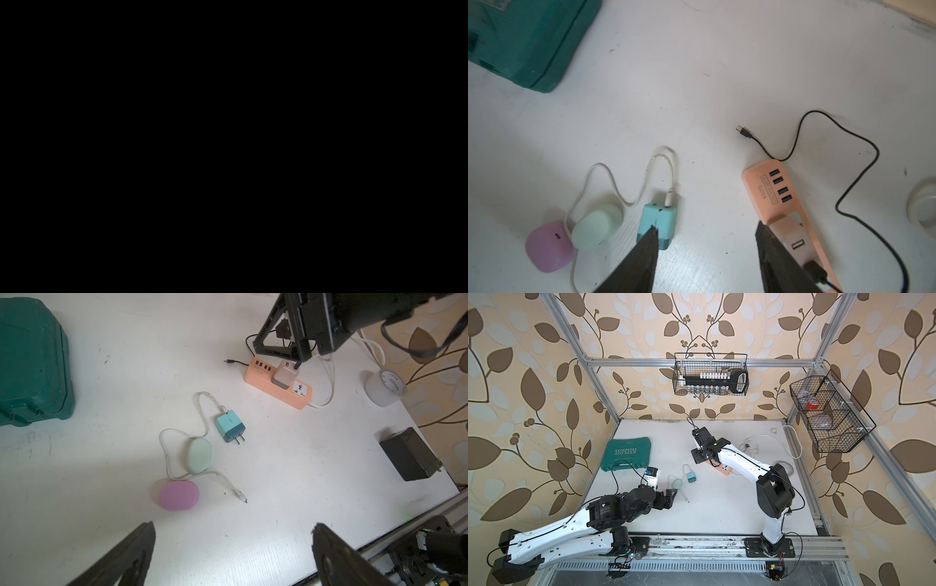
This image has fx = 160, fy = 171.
**Question:** Does pixel 222,466 lie farther from the camera than the pink headset case at 179,495? Yes or no?
**Answer:** yes

**Question:** Please tell me the depth of pixel 307,352 as seen from the camera.
**Answer:** About 21.1 cm.

**Question:** Note to self: check how much farther pixel 189,306 is from the camera than the mint headset case at 198,456.
**Answer:** The gap is 15.9 cm.

**Question:** Determine the distance from the pale adapter at 285,374 to the mint headset case at 198,456.
**Answer:** approx 22.4 cm

**Question:** Depth reading at the pale adapter at 285,374?
**Answer:** Maybe 32.3 cm.

**Question:** How distant is pixel 200,323 from pixel 157,577?
**Answer:** Straight line: 48.5 cm.

**Question:** Of pixel 200,323 and the teal charger at 230,427, is the latter farther from the camera? Yes or no?
**Answer:** no

